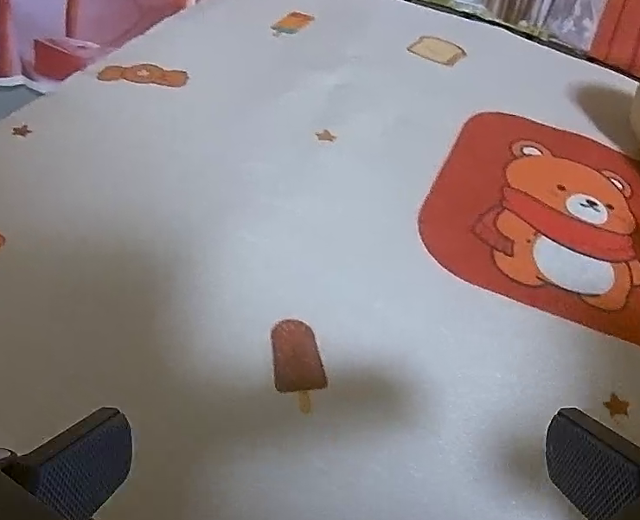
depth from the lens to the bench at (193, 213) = 0.313 m
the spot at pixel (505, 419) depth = 0.247 m
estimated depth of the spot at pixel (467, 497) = 0.221 m
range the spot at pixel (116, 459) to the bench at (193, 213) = 0.198 m
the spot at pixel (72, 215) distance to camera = 0.302 m
